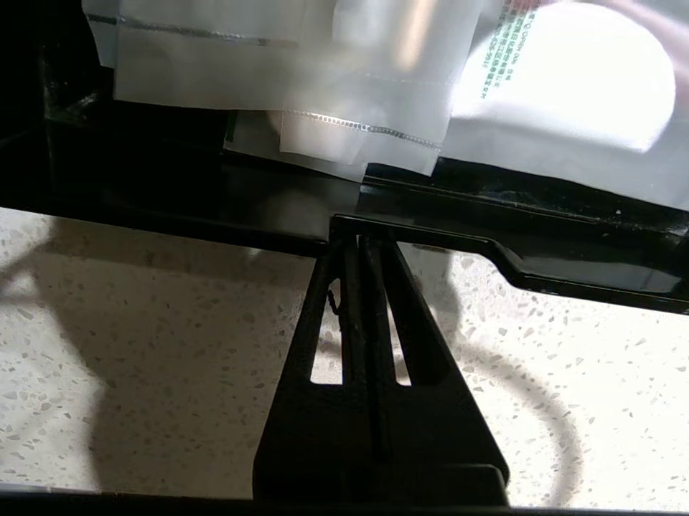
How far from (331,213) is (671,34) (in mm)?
93

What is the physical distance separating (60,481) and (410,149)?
20.5 centimetres

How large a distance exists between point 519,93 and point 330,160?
0.167ft

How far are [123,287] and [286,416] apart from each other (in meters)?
0.104

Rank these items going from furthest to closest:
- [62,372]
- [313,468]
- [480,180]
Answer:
[62,372] > [480,180] > [313,468]

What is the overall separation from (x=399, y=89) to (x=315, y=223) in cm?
4.0

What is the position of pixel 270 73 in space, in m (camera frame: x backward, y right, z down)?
(-0.106, -0.017, -0.042)

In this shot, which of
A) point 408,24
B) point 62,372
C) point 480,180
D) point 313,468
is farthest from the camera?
point 62,372

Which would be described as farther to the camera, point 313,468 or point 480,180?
point 480,180

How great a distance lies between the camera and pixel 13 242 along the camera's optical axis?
146mm

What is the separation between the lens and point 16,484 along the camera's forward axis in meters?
0.196

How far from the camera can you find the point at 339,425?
0.254 ft

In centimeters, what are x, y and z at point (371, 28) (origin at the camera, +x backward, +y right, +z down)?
(-10.7, 0.6, -5.2)

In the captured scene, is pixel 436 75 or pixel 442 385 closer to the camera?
pixel 442 385

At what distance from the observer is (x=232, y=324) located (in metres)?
0.167

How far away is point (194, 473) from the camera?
200mm

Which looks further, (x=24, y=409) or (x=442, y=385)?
(x=24, y=409)

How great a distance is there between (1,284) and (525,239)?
168 millimetres

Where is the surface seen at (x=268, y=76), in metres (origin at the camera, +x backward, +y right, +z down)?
(-0.106, -0.018, -0.042)

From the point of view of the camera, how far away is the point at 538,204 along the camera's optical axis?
0.146 m

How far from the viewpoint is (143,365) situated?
17.2 cm

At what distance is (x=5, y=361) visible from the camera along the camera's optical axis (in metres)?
0.166

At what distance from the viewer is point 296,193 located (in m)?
0.124
